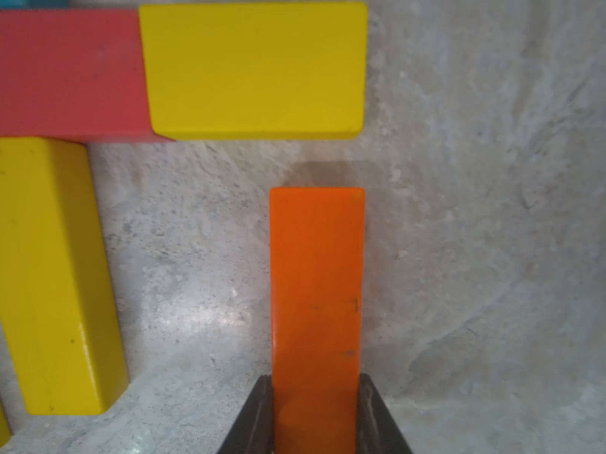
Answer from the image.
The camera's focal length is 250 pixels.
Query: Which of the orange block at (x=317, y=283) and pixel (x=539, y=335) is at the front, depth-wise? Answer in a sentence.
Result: In this photo, of the orange block at (x=317, y=283) and pixel (x=539, y=335), the one closer to the camera is the orange block at (x=317, y=283).
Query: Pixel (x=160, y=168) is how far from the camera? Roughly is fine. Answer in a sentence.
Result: Pixel (x=160, y=168) is at a depth of 4 in.
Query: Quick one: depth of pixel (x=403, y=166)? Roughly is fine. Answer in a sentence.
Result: The distance between the camera and pixel (x=403, y=166) comes out to 4 in.
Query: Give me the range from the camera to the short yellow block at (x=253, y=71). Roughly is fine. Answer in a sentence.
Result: The camera sees the short yellow block at (x=253, y=71) at a depth of 3 in.
